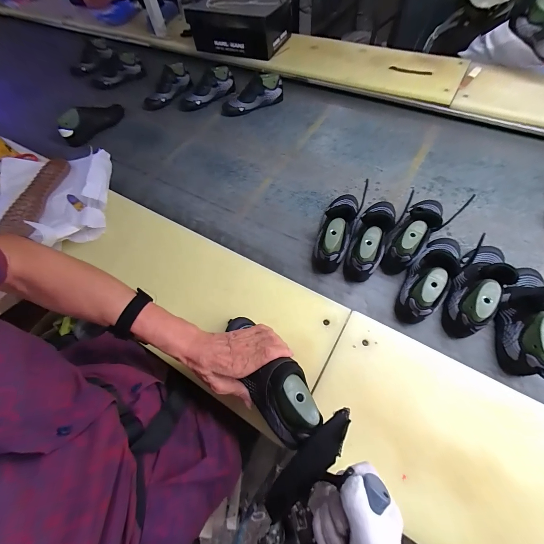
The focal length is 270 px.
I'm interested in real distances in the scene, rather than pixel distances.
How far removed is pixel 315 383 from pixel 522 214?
2.281 feet

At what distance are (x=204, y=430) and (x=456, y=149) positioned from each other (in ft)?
3.251

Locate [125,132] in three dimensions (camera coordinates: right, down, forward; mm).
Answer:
(-546, -520, 988)

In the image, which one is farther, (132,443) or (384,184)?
(384,184)

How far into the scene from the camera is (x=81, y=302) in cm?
35.7

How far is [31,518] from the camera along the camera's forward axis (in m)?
0.187

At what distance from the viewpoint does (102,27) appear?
1.380 metres

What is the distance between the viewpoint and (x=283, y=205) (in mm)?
741

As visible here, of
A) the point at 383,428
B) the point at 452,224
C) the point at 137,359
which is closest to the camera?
the point at 383,428

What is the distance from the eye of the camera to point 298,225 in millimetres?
698

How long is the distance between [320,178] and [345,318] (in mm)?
454

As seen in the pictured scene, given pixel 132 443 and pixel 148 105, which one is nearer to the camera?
pixel 132 443

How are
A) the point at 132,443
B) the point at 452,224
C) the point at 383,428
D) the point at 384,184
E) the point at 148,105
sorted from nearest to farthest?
1. the point at 132,443
2. the point at 383,428
3. the point at 452,224
4. the point at 384,184
5. the point at 148,105

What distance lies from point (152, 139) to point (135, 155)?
0.101 meters

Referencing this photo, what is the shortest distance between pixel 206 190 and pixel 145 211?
0.609 feet

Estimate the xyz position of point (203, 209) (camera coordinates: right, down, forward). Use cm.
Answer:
(-19.6, -17.8, 75.5)

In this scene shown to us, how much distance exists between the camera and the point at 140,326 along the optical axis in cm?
37.6

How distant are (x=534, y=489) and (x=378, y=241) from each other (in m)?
0.441

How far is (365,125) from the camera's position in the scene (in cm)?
90.3

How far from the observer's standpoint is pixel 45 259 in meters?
0.347

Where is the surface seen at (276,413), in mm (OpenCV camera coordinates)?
(6, 204, 383)

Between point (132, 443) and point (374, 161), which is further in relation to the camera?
point (374, 161)

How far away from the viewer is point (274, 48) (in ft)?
3.554
